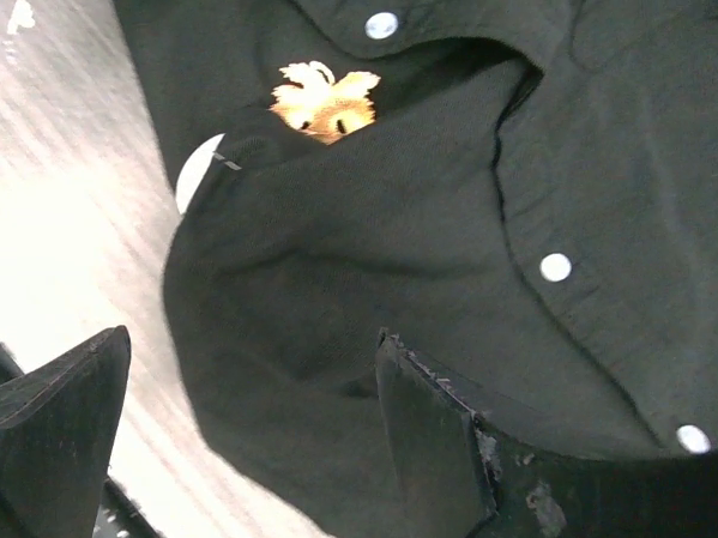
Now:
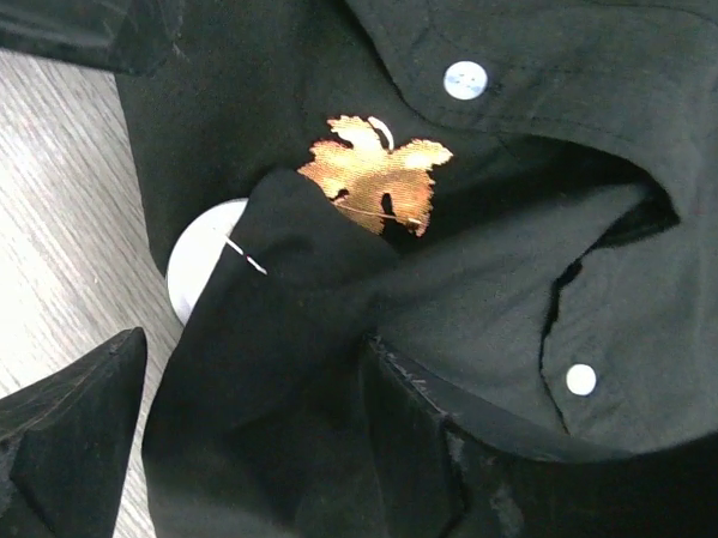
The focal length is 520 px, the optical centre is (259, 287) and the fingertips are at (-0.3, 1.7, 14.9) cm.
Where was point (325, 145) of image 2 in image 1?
[282, 88]
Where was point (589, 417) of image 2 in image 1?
[569, 297]
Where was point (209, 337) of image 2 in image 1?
[201, 215]
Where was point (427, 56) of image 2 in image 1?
[349, 14]
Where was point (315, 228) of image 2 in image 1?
[277, 135]
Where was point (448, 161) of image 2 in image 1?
[378, 83]
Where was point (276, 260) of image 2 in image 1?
[248, 158]
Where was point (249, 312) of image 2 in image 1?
[227, 194]
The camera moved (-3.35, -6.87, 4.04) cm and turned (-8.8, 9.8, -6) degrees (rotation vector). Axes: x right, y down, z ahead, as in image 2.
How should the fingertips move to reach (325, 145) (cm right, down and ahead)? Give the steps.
Same point in image 1: (282, 88)
Lens distortion: small
With the camera's turn undone = (282, 88) rotated by (8.8, -9.8, 6) degrees = (218, -12)
Disparity in y = -12 - 145 = -157 px
Pixels from centre = -12 - 287 = -299 px
Depth = (focal length * move down - pixels from centre * move ahead) / disparity = (520 * (-6.87) - (-299) * 4.04) / (-157) = (-3572.4 - (-1207.96)) / (-157) = -2364.44 / (-157) = 15.1 cm
Right of the camera = (x - centre x) * depth / focal length = (325 - 259) * 15.1 / 520 = 1.9 cm
Down from the camera = (y - centre y) * depth / focal length = (145 - 287) * 15.1 / 520 = -4.1 cm
Offset = (right, down, depth) - fingertips = (1.9, -4.1, 15.1) - (-0.3, 1.7, 14.9) = (2.2, -5.8, 0.2) cm
Would closing now pinch that exact spot? no
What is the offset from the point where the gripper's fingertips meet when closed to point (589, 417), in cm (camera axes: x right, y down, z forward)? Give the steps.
Same point in image 1: (569, 297)
Lens distortion: small
With the camera's turn undone = (569, 297) rotated by (8.8, -9.8, 6) degrees = (461, 245)
Disparity in y = 245 - 417 = -172 px
Pixels from centre = 245 - 287 = -42 px
Depth = (focal length * move down - pixels from centre * move ahead) / disparity = (520 * (-6.87) - (-42) * 4.04) / (-172) = (-3572.4 - (-169.68)) / (-172) = -3402.72 / (-172) = 19.8 cm
Right of the camera = (x - centre x) * depth / focal length = (589 - 259) * 19.8 / 520 = 12.6 cm
Down from the camera = (y - centre y) * depth / focal length = (417 - 287) * 19.8 / 520 = 5.0 cm
Offset = (right, down, depth) - fingertips = (12.6, 5.0, 19.8) - (-0.3, 1.7, 14.9) = (12.9, 3.3, 4.9) cm
Would closing now pinch that exact spot? no
